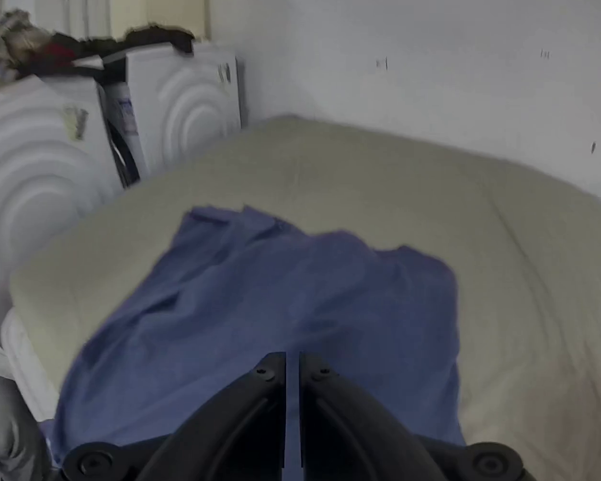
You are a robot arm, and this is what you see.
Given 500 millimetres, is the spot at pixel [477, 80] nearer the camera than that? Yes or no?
No.
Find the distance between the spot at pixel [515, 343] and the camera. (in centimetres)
23.2 centimetres.
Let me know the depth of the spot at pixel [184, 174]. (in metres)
0.518 metres.
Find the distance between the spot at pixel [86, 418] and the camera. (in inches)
6.4 inches.
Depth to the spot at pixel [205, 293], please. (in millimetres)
272 millimetres.
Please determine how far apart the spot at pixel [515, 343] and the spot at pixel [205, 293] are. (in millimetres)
351 millimetres.
